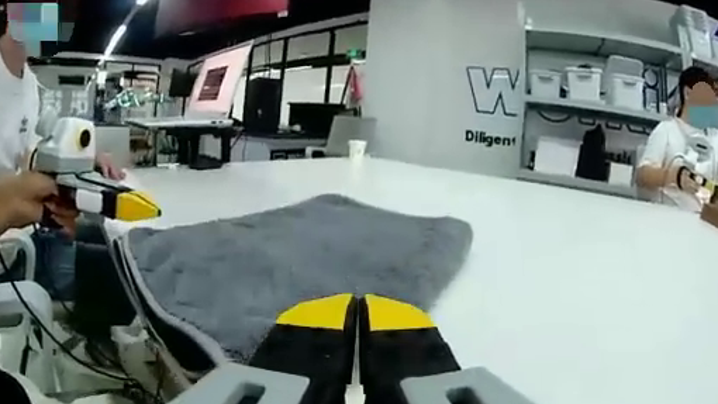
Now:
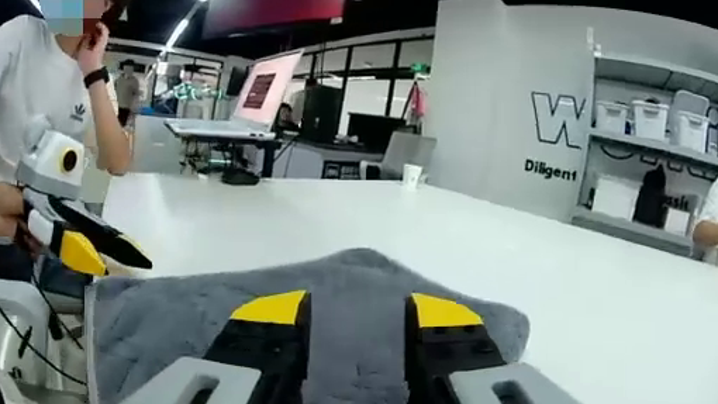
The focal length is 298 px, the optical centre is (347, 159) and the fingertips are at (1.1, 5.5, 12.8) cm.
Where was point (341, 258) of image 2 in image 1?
[315, 200]
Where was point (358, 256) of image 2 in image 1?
[327, 198]
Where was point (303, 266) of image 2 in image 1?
[285, 208]
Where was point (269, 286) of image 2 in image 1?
[263, 223]
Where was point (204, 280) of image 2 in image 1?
[210, 225]
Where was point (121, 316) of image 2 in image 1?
[158, 249]
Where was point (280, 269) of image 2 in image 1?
[268, 211]
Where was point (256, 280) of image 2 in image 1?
[253, 219]
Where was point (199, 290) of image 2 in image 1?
[209, 231]
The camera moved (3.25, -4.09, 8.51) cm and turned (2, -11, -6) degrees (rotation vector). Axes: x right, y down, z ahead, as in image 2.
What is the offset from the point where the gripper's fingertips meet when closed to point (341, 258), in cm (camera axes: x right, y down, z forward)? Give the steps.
Match in image 1: (315, 200)
Lens distortion: small
Without the rotation = (315, 200) rotated by (-2, 11, 6) degrees = (368, 210)
Shift in y = 210 - 258 = -48 px
Pixels from centre = 210 - 159 = 51 px
Depth = (focal length · move down - pixels from centre · move ahead) / shift = (298 · (-4.09) - 51 · 8.51) / (-48) = (-1218.82 - 434.01) / (-48) = -1652.83 / (-48) = 34.4 cm
Right of the camera ≈ -0.7 cm
Down from the camera ≈ 12.0 cm
From the fingertips = (right, down, depth) - fingertips = (-0.7, 12.0, 34.4) - (1.1, 5.5, 12.8) = (-1.8, 6.5, 21.6) cm
If I closed now, would that point be between the fingertips? no
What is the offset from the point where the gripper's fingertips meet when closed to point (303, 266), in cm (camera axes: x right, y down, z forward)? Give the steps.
Match in image 1: (285, 208)
Lens distortion: too large to triangulate
Estimated depth ≈ 31.6 cm
Right of the camera ≈ -4.9 cm
Down from the camera ≈ 12.1 cm
From the fingertips = (right, down, depth) - fingertips = (-4.9, 12.1, 31.6) - (1.1, 5.5, 12.8) = (-6.0, 6.6, 18.8) cm
If I closed now, would that point be between the fingertips? no
